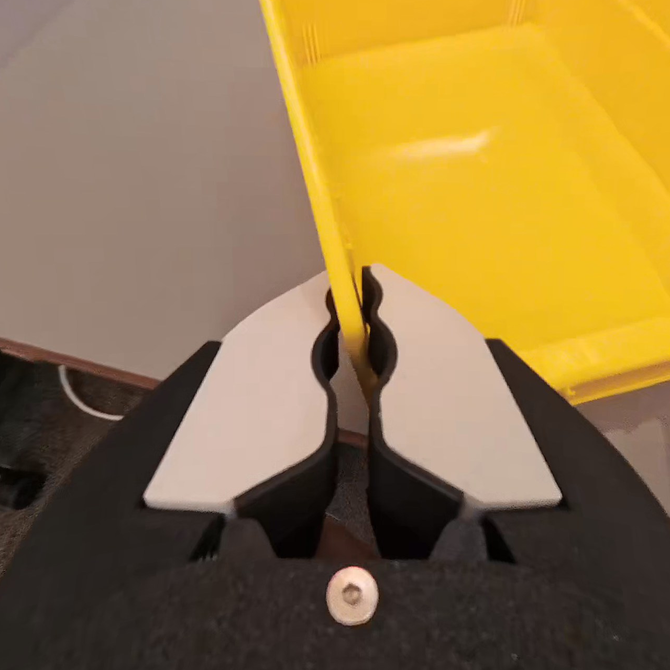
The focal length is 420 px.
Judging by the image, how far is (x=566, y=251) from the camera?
21.8cm

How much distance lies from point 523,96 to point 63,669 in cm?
32.8

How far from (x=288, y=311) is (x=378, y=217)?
0.487ft

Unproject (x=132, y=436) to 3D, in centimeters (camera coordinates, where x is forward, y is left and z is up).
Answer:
(7.7, 3.4, -1.7)

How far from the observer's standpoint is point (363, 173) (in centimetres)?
24.8

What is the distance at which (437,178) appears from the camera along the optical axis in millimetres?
242

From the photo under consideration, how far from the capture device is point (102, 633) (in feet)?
0.166

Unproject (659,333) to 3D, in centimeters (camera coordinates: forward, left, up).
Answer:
(13.4, -10.8, 0.1)

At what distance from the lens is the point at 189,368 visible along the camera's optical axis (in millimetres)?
90

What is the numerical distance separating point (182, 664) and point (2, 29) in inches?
20.88

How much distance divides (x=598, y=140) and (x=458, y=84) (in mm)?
98

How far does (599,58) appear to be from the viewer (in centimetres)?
24.3

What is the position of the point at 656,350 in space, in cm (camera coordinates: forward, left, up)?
(13.2, -10.5, -0.4)

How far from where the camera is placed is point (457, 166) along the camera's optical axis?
9.63 inches

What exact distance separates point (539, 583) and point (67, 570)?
60mm

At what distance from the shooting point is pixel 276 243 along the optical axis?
0.235 m

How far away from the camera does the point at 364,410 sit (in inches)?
7.69
